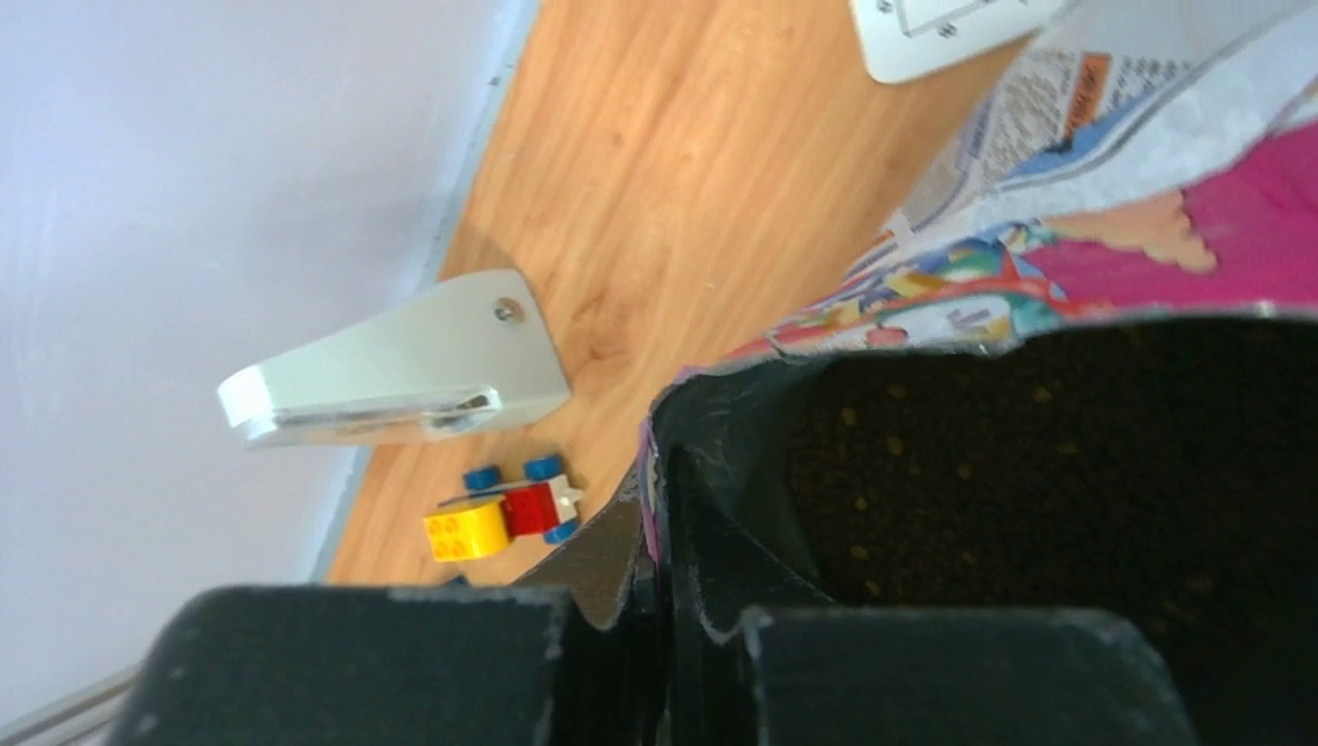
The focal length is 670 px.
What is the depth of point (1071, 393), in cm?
33.7
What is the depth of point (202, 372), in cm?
44.4
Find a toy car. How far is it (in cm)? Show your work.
Location: (477, 521)
Endpoints: (425, 522), (581, 493)
Apparent span = sqrt((581 - 425)^2 + (522 - 493)^2) = 159 px
Physical span ≈ 10.7 cm
Distance = focal length * physical span / apparent span = 670 * 10.7 / 159 = 45.1 cm
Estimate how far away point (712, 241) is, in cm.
41.5
